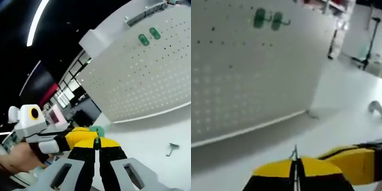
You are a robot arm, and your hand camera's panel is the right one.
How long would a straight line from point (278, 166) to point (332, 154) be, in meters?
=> 0.06 m.
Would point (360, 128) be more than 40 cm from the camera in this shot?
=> Yes.
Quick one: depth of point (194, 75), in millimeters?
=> 288 mm.
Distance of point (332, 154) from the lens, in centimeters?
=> 13 cm.
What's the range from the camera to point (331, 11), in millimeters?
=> 3770 mm.
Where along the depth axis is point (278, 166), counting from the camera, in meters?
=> 0.09 m.
